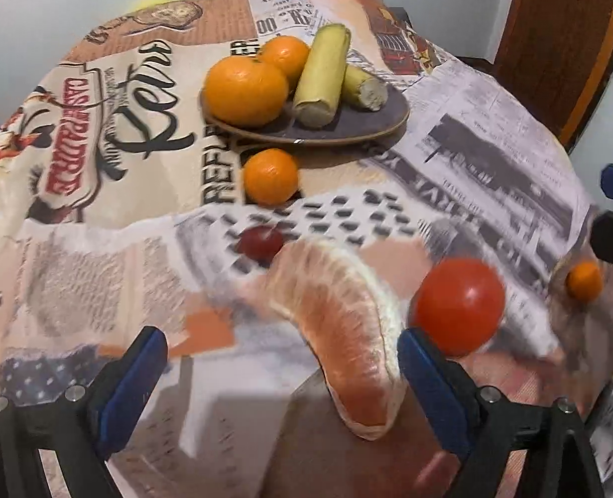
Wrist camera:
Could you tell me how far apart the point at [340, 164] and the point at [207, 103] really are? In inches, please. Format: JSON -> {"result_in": 4}
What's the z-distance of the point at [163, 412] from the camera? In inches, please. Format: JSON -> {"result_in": 4}
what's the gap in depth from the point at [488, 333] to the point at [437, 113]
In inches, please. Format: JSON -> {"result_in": 6}
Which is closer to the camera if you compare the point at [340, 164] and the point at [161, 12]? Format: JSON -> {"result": "point at [340, 164]"}
